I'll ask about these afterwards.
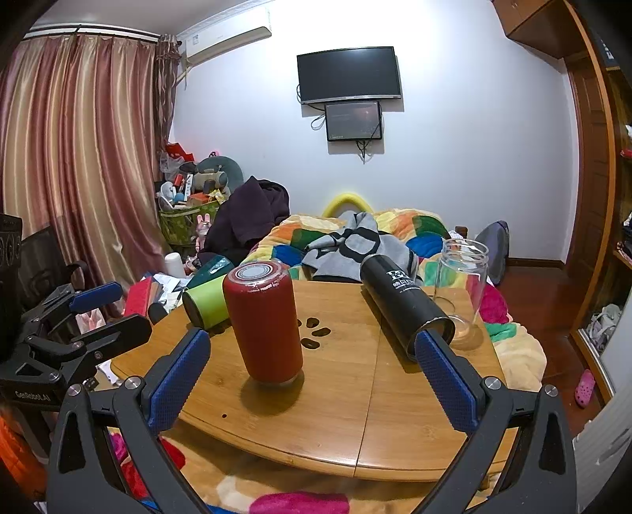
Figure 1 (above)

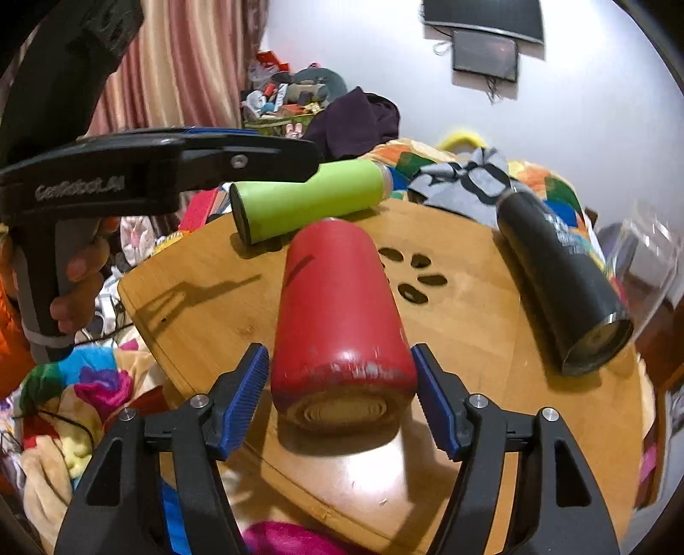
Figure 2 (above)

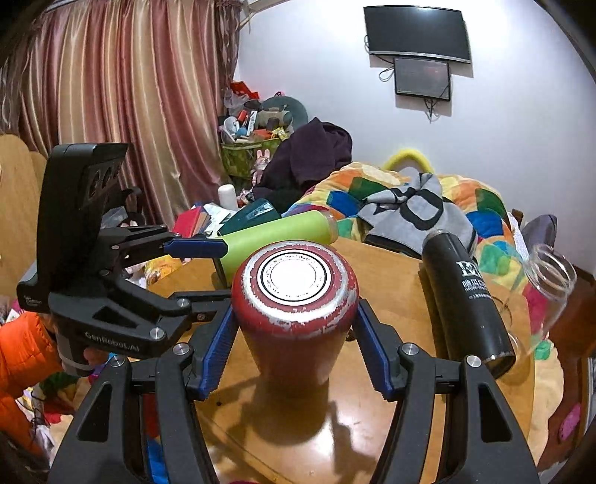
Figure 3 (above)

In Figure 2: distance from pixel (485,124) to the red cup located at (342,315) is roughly 1.8 meters
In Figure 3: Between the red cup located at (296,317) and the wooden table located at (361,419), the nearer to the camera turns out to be the red cup.
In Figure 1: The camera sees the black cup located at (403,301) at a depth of 0.3 meters.
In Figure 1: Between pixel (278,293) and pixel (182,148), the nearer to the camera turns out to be pixel (278,293).
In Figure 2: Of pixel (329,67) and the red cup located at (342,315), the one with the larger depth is pixel (329,67).
